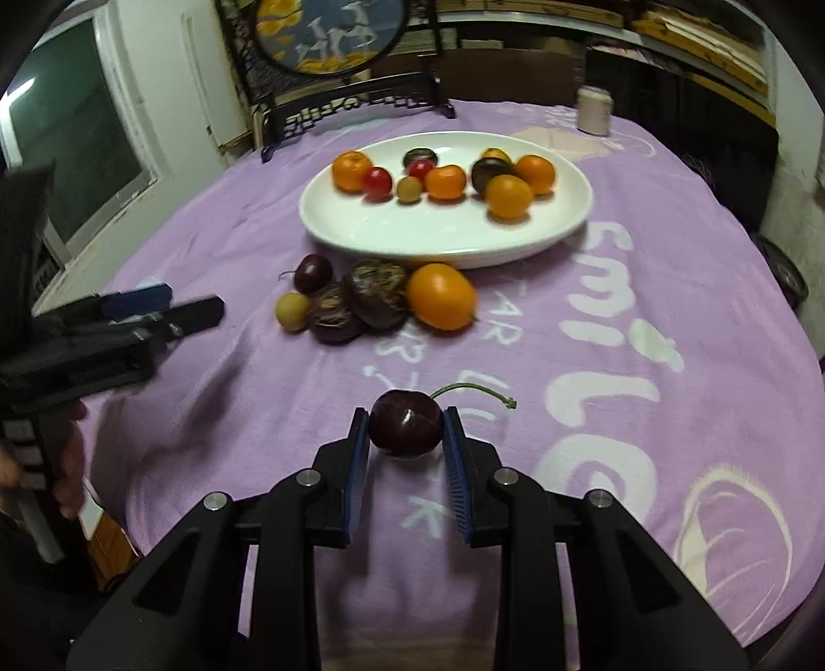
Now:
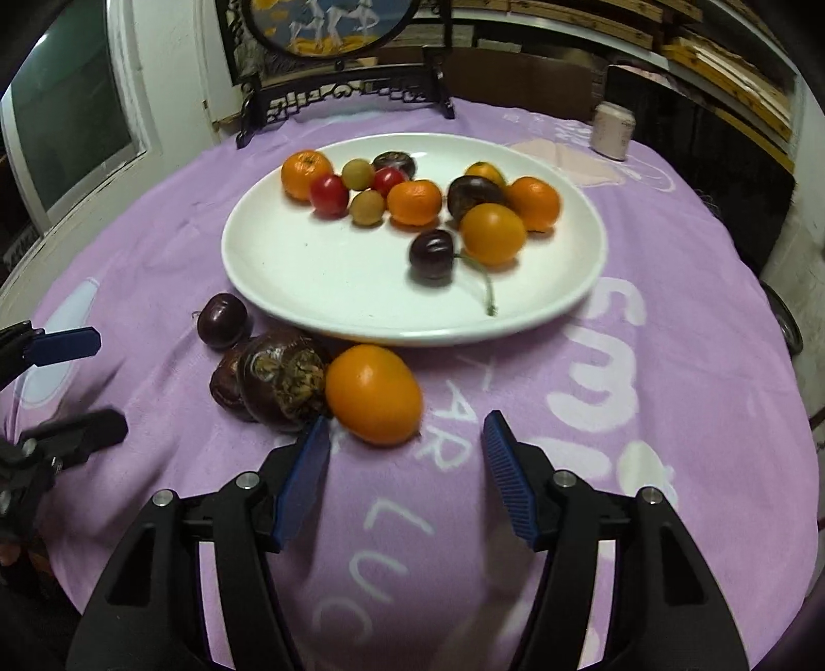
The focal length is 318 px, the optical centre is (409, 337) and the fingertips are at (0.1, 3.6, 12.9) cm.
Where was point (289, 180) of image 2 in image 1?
[340, 176]
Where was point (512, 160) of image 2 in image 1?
[514, 145]
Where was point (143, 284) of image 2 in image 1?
[214, 267]
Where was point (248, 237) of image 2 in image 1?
[320, 217]
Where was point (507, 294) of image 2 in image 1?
[526, 232]
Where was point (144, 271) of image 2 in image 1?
[211, 259]
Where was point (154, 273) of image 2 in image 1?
[223, 259]
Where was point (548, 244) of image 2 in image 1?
[550, 202]
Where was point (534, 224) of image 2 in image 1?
[538, 189]
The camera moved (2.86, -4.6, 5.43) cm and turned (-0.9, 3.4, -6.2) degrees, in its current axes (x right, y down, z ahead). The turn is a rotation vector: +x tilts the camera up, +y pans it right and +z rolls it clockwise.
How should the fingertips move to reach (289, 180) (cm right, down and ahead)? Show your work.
Match in image 1: (340, 176)
Lens distortion: too large to triangulate
Estimated depth ≈ 21.5 cm
Right of the camera ≈ -9.4 cm
Down from the camera ≈ -12.3 cm
Offset = (right, down, depth) - fingertips = (-9.4, -12.3, 21.5) - (0.1, 3.6, 12.9) = (-9.5, -15.9, 8.6) cm
Would closing now pinch that exact spot? no
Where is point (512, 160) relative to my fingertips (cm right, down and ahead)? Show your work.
Match in image 1: (514, 145)
Lens distortion: too large to triangulate
Estimated depth ≈ 24.2 cm
Right of the camera ≈ 9.3 cm
Down from the camera ≈ -15.8 cm
Offset = (right, down, depth) - fingertips = (9.3, -15.8, 24.2) - (0.1, 3.6, 12.9) = (9.2, -19.4, 11.3) cm
Would closing now pinch that exact spot? no
